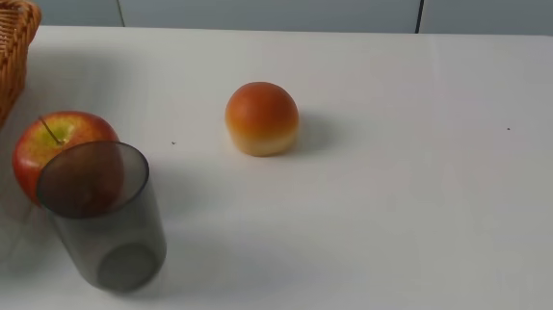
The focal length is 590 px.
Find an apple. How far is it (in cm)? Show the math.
Pixel: (59, 131)
Opposite edges: (17, 180), (94, 115)
Apparent size = sqrt((94 - 17)^2 + (180 - 115)^2) = 101 px
Real size: about 7.3 cm
Depth = focal length * real size / apparent size = 590 * 7.3 / 101 = 42.6 cm
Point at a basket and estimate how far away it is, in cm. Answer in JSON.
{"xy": [20, 13], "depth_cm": 57.8}
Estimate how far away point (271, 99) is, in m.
0.507
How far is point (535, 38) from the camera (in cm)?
67.3
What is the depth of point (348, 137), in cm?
55.0
